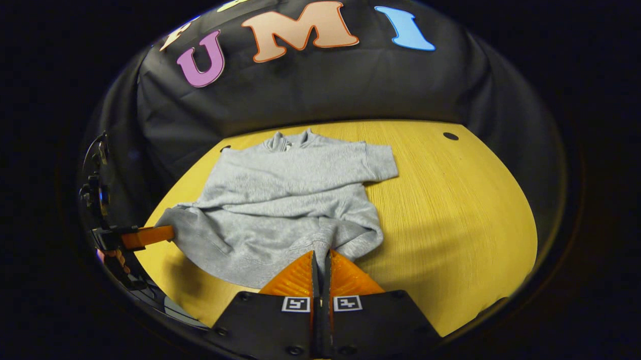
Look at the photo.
### How far is the black cloth wall @ (326,84) from me, looking through this camera? (Unit: m) Reply in plain English.
Roughly 0.463 m.

### How far is point (305,262) from me, looking through this camera? (Unit: m) Reply in plain English.
Roughly 0.115 m.

### How far is point (399,96) from me, looking through this camera? (Unit: m) Reply in plain English.
Roughly 0.435 m.

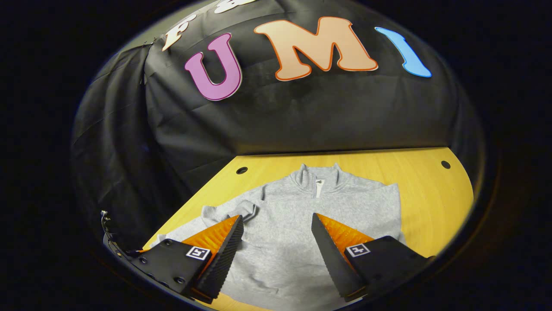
### How far is the black cloth wall @ (302,116) from me, looking through this camera? (Unit: m) Reply in plain English.
Roughly 0.458 m.

### How far is point (278,248) from me, looking through this camera? (Unit: m) Reply in plain English.
Roughly 0.217 m.

### How far is point (305,179) from me, looking through this camera? (Unit: m) Reply in plain English.
Roughly 0.378 m.

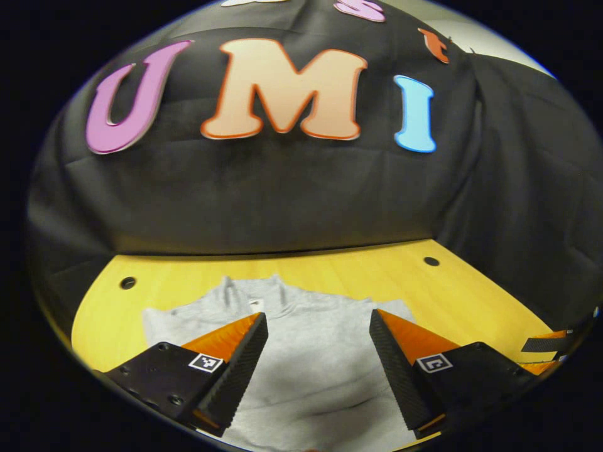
### How far is the garment @ (309,357) from me, looking through this camera? (Unit: m) Reply in plain English.
Roughly 0.217 m.

### How far is point (343,233) from me, looking through this camera? (Unit: m) Reply in plain English.
Roughly 0.479 m.

### How far is point (200,225) from me, looking through this camera? (Unit: m) Reply in plain English.
Roughly 0.401 m.

